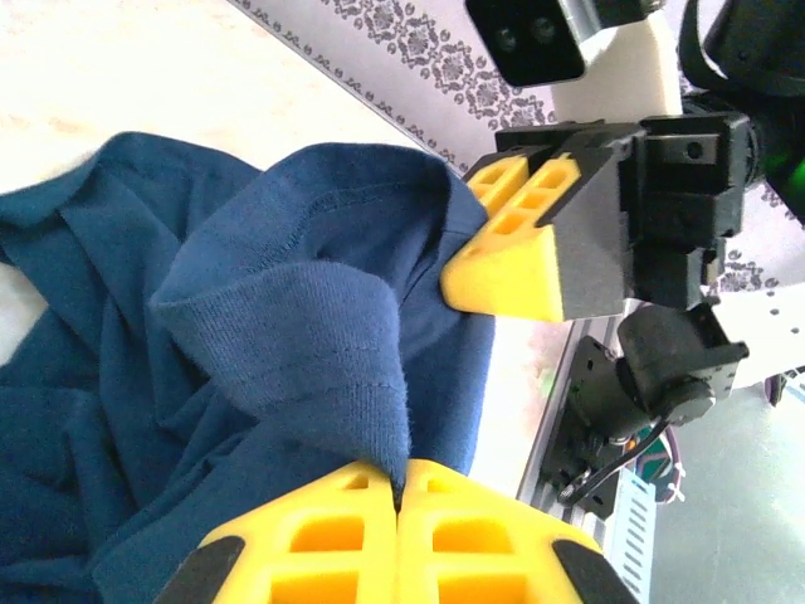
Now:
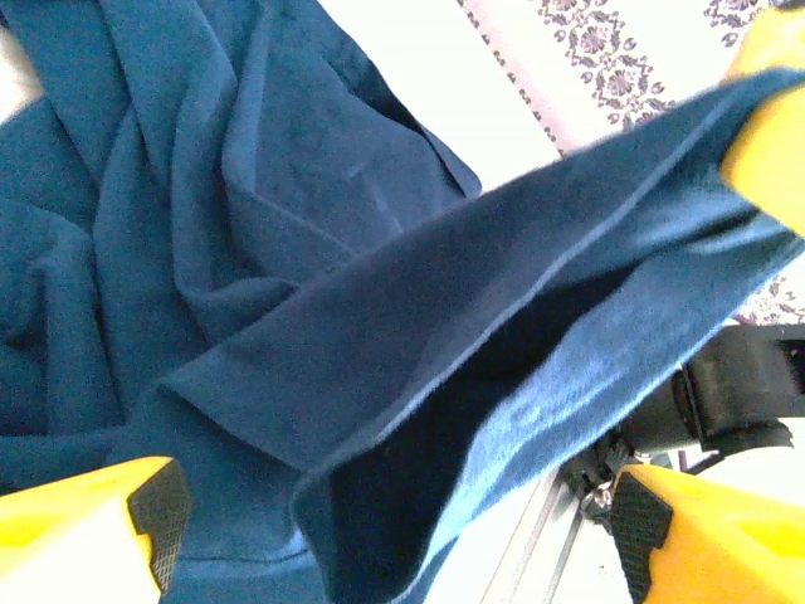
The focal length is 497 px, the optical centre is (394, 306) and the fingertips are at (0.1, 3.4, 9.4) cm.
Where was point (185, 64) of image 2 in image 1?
[140, 251]
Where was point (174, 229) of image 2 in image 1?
[153, 376]
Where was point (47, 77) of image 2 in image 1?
[46, 292]
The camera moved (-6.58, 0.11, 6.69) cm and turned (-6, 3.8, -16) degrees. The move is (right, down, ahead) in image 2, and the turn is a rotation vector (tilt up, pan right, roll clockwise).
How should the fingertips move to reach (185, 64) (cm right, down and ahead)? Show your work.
Same point in image 1: (140, 251)
Lens distortion: small
Corrected for the turn = (140, 251) rotated by (6, -3.8, 16) degrees = (125, 118)
Shift in x = 125 − 185 = -60 px
Pixels from centre = 125 − 394 = -269 px
Depth = (focal length × move right − pixels from centre × move ahead) ÷ shift = (497 × (-6.58) − (-269) × 6.69) ÷ (-60) = (-3270.26 − (-1799.61)) ÷ (-60) = -1470.65 ÷ (-60) = 24.5 cm
Right of the camera ≈ -10.4 cm
Down from the camera ≈ -12.1 cm
From the fingertips = (right, down, depth) − fingertips = (-10.4, -12.1, 24.5) − (0.1, 3.4, 9.4) = (-10.5, -15.5, 15.1) cm
Between the fingers? no
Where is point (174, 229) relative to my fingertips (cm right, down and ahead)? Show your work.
Same point in image 1: (153, 376)
Lens distortion: small
Corrected for the turn = (153, 376) rotated by (6, -3.8, 16) degrees = (109, 250)
Shift in x = 109 − 174 = -65 px
Pixels from centre = 109 − 394 = -285 px
Depth = (focal length × move right − pixels from centre × move ahead) ÷ shift = (497 × (-6.58) − (-285) × 6.69) ÷ (-65) = (-3270.26 − (-1906.65)) ÷ (-65) = -1363.61 ÷ (-65) = 21.0 cm
Right of the camera = (x − centre x) × depth ÷ focal length = (174 − 394) × 21.0 ÷ 497 = -9.3 cm
Down from the camera = (y − centre y) × depth ÷ focal length = (229 − 306) × 21.0 ÷ 497 = -3.3 cm
From the fingertips = (right, down, depth) − fingertips = (-9.3, -3.3, 21.0) − (0.1, 3.4, 9.4) = (-9.4, -6.7, 11.6) cm
Between the fingers? no
